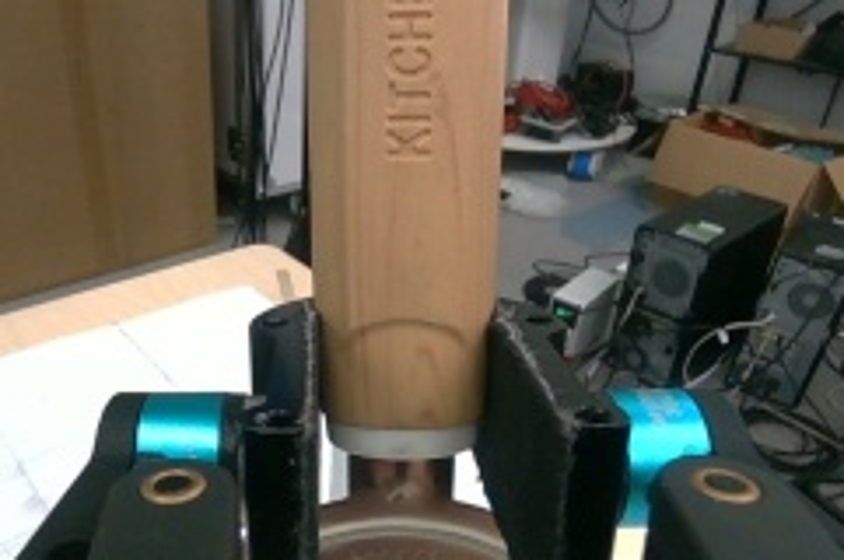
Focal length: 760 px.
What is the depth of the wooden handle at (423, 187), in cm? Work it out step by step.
Real size ≈ 2.3 cm
Edges: (313, 187), (499, 187)
Size in pixels = 499 - 313 = 186 px
Distance = focal length · real size / size in pixels = 760 · 2.3 / 186 = 9.4 cm
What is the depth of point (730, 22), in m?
2.735
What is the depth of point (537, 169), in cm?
285.2
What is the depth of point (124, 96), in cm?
194.8
